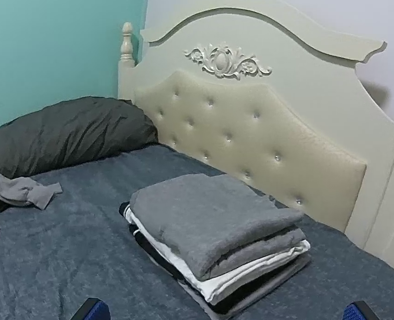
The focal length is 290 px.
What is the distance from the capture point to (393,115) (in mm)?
620

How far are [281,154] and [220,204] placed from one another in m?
0.308

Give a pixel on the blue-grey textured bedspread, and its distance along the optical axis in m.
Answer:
(40, 294), 0.493 m

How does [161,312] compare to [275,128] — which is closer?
[161,312]

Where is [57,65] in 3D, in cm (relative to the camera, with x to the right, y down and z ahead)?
(-68.3, -49.1, 123.8)

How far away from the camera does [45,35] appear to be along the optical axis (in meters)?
1.143

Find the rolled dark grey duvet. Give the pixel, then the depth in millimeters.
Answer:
[40,141], 968 millimeters

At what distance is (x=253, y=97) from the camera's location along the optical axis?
0.838 metres

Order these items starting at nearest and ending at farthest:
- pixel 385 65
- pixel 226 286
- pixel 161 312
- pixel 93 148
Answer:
1. pixel 226 286
2. pixel 161 312
3. pixel 385 65
4. pixel 93 148

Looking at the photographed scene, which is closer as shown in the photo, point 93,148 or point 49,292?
point 49,292

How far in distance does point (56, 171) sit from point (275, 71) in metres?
0.841

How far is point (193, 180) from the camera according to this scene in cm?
68.4

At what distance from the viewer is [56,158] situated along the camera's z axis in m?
0.999

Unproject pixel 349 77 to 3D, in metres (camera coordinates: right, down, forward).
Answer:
(0.361, -0.219, 0.612)

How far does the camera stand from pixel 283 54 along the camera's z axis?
0.739 meters

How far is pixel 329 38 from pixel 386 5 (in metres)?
0.218

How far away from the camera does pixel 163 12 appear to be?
1293mm

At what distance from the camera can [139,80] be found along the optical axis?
1.335 meters

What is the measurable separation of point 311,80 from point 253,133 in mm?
247
